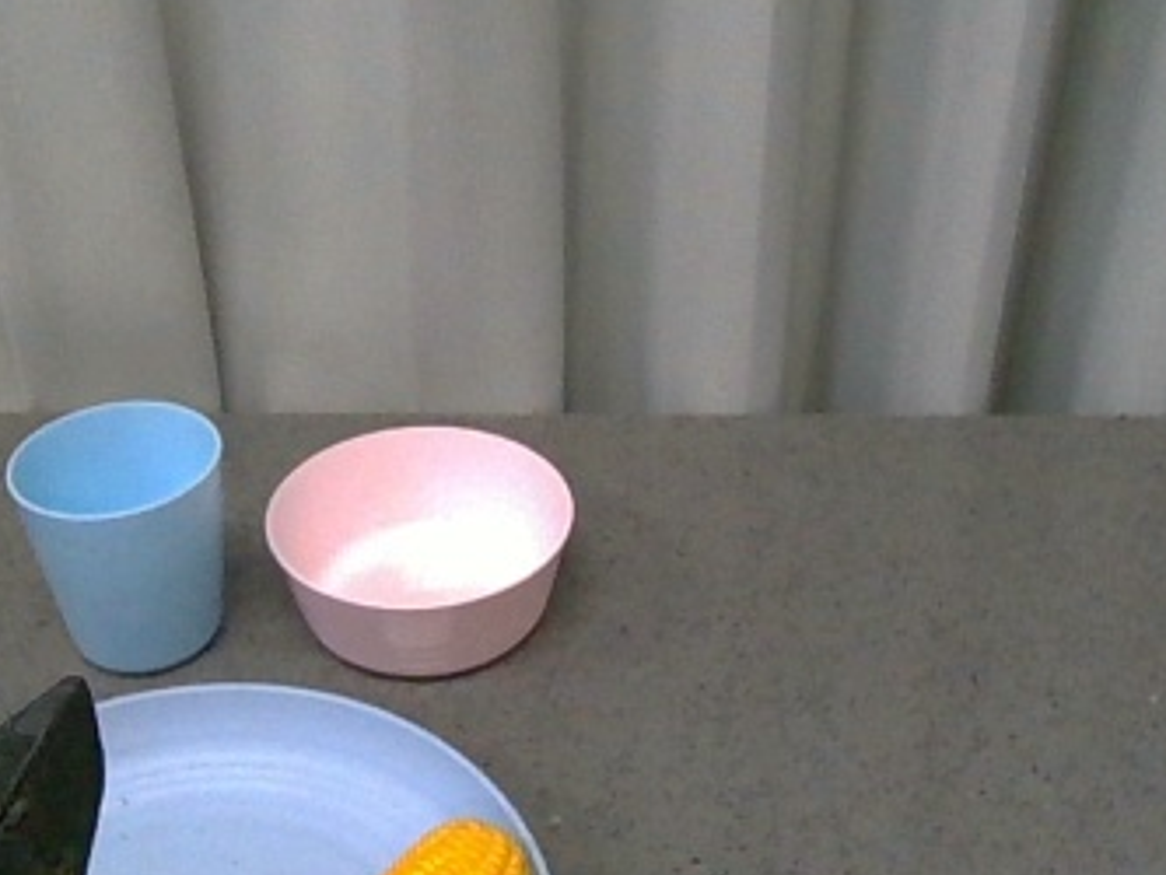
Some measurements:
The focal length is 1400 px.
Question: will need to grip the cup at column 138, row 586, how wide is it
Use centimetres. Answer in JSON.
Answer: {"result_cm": 6.9}

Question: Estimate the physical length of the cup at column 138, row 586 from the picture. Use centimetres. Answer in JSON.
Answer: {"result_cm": 10.4}

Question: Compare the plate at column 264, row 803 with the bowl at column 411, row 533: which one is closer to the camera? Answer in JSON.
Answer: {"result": "plate"}

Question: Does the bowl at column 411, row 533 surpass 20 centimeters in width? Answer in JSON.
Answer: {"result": false}

